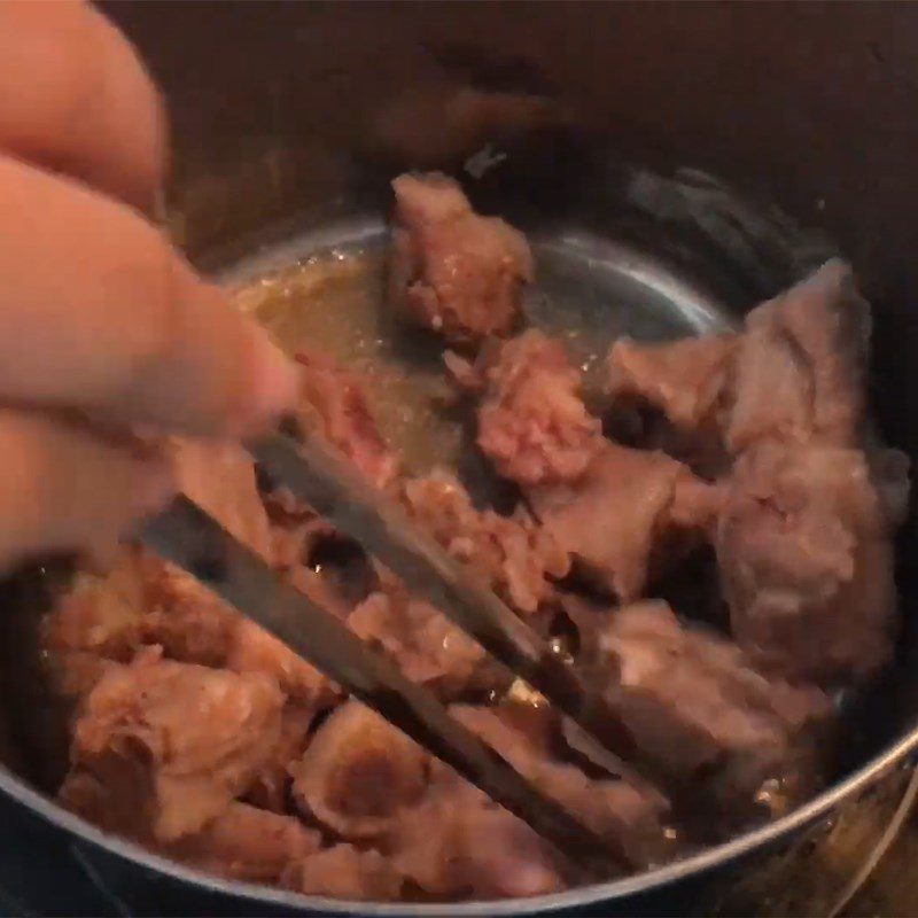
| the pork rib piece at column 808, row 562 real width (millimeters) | 37 |
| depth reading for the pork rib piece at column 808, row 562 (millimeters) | 410 |
